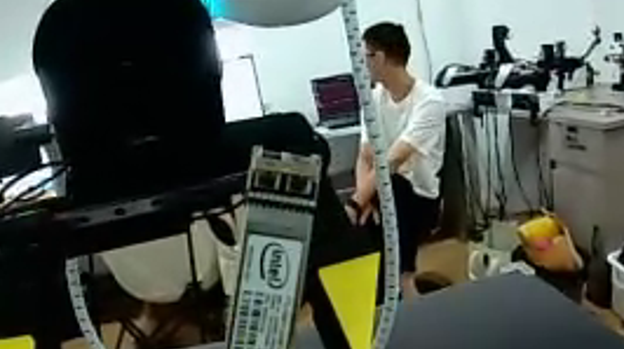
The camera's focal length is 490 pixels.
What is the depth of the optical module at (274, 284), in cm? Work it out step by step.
Real size ~ 1.4 cm
Edge pixels: (238, 279), (303, 288)
Size in the image = sqrt((303 - 238)**2 + (288 - 279)**2) = 66 px
Distance = focal length * real size / size in the image = 490 * 1.4 / 66 = 10.4 cm
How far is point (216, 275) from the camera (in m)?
1.786
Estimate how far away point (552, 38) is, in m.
2.595
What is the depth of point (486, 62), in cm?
218.0
